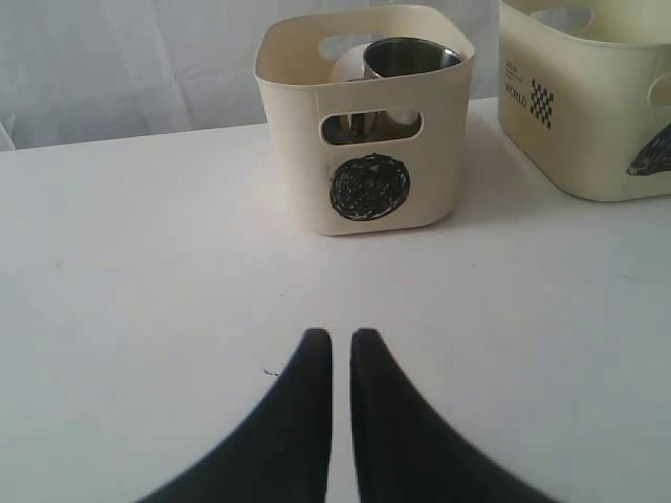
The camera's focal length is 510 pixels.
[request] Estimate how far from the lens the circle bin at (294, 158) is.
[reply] About 40.8 centimeters.
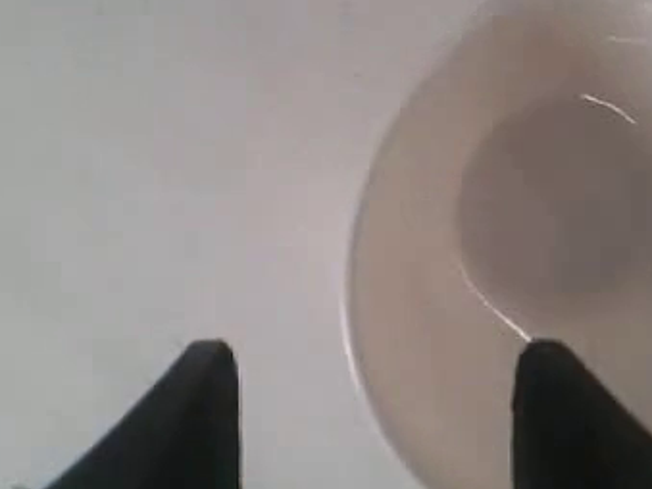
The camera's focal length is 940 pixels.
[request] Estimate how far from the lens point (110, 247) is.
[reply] About 20.2 centimeters.
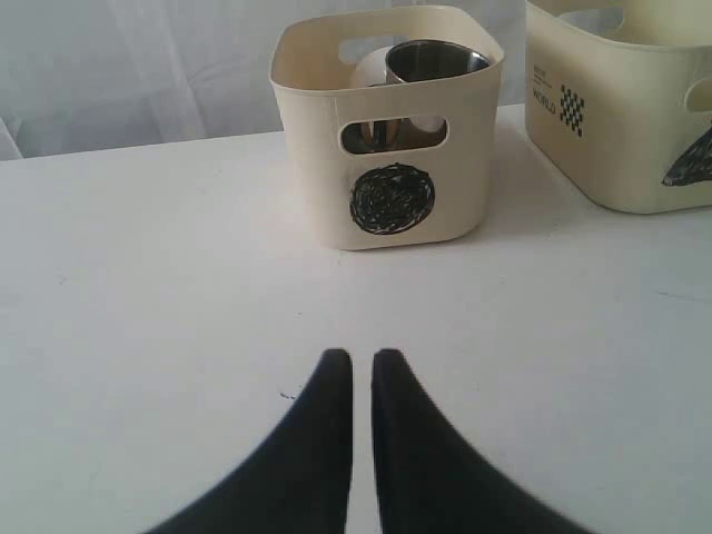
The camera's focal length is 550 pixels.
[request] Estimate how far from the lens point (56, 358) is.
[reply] About 40.5 centimeters.
